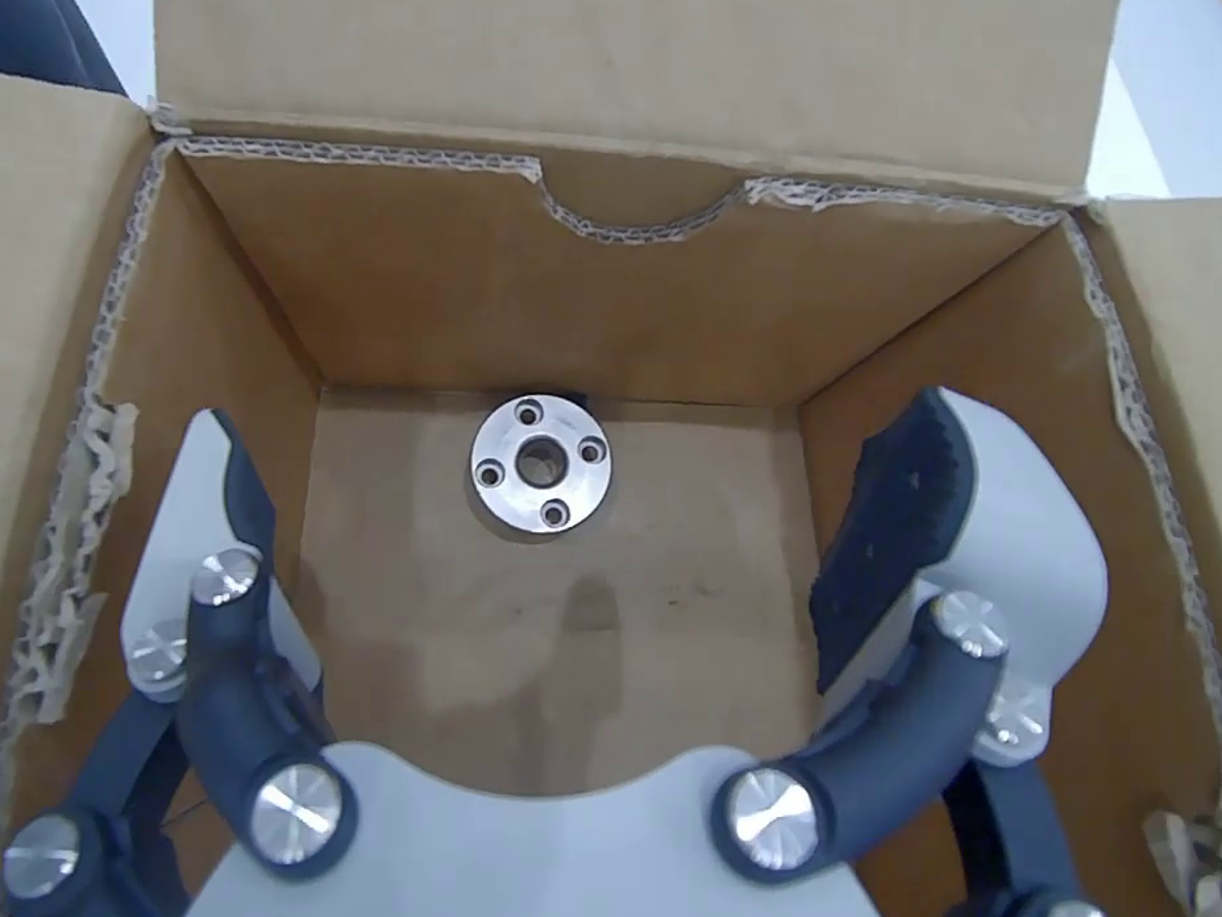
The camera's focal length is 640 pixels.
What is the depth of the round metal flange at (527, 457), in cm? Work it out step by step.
True size: about 5.7 cm
Edges: (477, 432), (604, 495)
Size in the image = sqrt((604 - 477)^2 + (495 - 432)^2) = 142 px
Distance from the camera = focal length * true size / size in the image = 640 * 5.7 / 142 = 25.7 cm
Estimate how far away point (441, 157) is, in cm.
14.3
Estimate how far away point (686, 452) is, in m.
0.285
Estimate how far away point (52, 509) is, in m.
0.106
